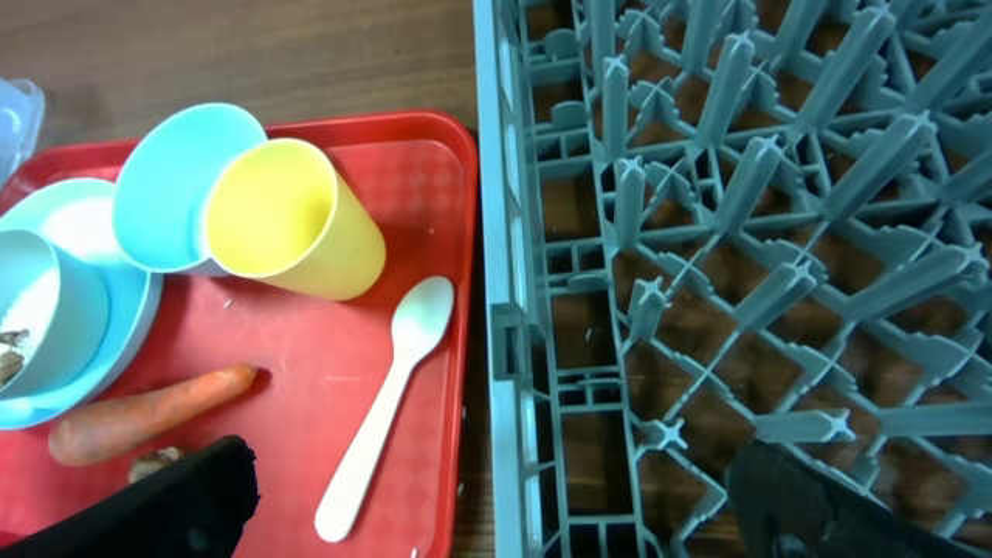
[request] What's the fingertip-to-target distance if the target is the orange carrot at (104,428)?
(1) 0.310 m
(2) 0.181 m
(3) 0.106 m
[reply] 1
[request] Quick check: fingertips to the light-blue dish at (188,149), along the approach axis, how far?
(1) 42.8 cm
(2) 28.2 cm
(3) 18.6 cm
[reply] 2
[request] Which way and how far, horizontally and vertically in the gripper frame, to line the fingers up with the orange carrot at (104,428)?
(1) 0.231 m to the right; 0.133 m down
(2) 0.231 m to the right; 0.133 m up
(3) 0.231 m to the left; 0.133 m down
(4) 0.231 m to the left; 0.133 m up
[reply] 3
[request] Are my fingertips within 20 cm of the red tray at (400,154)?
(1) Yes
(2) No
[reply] 2
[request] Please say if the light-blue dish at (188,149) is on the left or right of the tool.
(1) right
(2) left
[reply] 2
